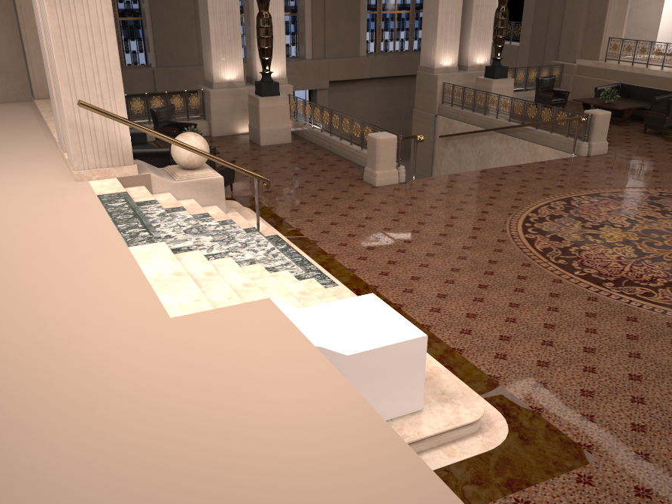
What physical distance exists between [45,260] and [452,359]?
3733mm

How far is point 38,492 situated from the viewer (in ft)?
10.1

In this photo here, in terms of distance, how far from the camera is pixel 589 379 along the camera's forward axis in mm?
5770

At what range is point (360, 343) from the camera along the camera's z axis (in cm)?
472

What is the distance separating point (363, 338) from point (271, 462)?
1.67m

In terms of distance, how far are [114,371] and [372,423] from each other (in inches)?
65.6

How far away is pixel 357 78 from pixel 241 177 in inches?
501

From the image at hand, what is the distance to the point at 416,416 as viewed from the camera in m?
5.00

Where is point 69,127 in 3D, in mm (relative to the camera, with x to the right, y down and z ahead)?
(-3090, -1433, 7855)

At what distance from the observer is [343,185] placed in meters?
11.4

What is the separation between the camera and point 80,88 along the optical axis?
7.78m

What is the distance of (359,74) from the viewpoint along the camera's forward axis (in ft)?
77.1

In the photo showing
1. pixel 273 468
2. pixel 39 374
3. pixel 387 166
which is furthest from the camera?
pixel 387 166

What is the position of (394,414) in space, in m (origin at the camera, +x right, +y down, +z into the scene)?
(0.45, 1.24, 4.97)

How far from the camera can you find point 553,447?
192 inches

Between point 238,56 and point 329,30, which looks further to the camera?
point 329,30

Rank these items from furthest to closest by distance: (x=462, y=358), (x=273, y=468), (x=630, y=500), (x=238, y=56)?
(x=238, y=56)
(x=462, y=358)
(x=630, y=500)
(x=273, y=468)

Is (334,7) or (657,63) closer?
(657,63)

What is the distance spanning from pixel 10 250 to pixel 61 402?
8.95 ft

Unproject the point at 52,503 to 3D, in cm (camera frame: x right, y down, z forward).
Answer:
(-133, 117, 299)

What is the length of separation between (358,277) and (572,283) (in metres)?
2.48

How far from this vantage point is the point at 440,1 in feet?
55.1
